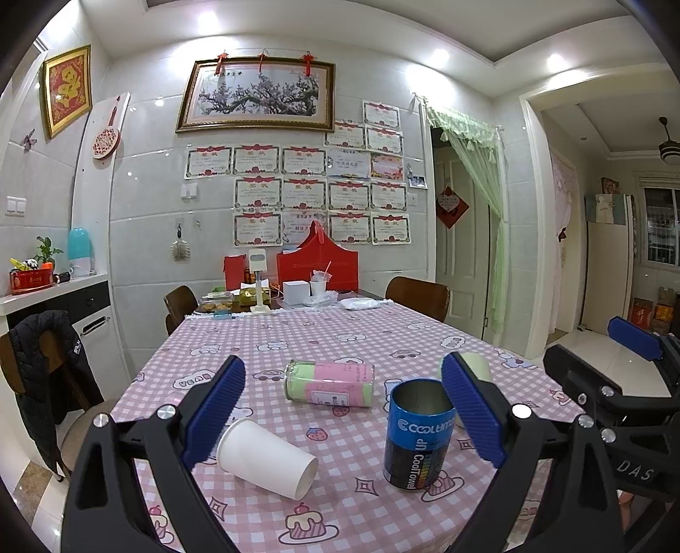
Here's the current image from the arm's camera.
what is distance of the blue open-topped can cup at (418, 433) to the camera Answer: 0.189 meters
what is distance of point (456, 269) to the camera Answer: 2.381 meters
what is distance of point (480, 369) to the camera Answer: 0.327 meters
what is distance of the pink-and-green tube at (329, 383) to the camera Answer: 0.358 meters
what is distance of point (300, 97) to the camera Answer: 1.298 meters
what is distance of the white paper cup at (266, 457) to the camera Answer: 0.198 meters
